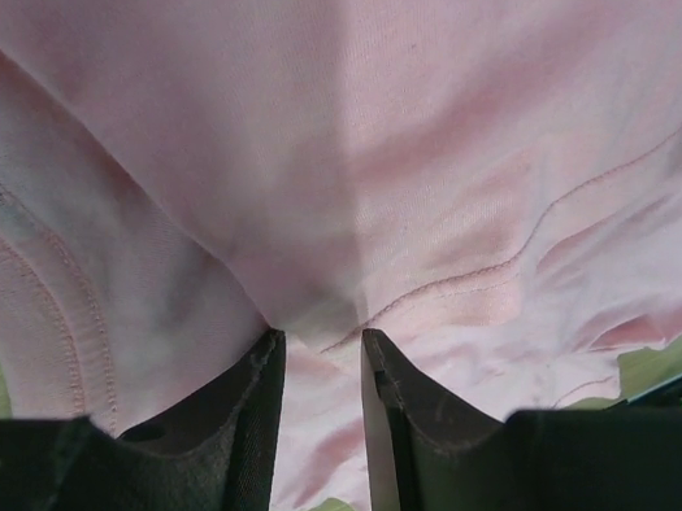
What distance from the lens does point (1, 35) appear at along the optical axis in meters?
0.07

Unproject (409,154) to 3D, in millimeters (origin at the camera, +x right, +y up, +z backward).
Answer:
(16, 23, -119)

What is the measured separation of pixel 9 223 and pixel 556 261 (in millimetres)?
170

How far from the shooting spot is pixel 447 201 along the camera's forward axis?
0.13 meters

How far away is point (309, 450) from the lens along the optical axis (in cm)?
21.0

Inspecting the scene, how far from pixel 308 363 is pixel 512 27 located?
0.359 feet

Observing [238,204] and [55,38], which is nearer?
[55,38]

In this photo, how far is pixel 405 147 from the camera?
0.12m

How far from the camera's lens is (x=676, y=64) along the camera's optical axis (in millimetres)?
135

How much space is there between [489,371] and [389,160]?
147mm

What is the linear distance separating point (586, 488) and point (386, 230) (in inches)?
4.06

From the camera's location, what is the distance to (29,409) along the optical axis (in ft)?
0.41

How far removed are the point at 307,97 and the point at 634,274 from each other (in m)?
0.19

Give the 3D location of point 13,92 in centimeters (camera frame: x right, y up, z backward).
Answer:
(-5.1, 2.5, -7.8)

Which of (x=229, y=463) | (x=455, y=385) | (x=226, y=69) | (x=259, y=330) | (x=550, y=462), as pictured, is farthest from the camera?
(x=455, y=385)

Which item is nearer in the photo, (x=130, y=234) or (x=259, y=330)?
(x=130, y=234)

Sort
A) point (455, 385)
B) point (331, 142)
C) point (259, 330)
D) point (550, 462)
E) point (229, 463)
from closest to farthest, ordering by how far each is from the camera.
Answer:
1. point (550, 462)
2. point (229, 463)
3. point (331, 142)
4. point (259, 330)
5. point (455, 385)

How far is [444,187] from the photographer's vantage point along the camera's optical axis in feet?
0.42

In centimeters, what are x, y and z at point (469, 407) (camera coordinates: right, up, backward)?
(2.1, -2.5, -8.4)

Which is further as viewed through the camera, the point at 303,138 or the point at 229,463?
the point at 303,138

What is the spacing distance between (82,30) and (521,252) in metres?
0.13

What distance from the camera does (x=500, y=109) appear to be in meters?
0.12

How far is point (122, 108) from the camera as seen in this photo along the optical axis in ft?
0.28
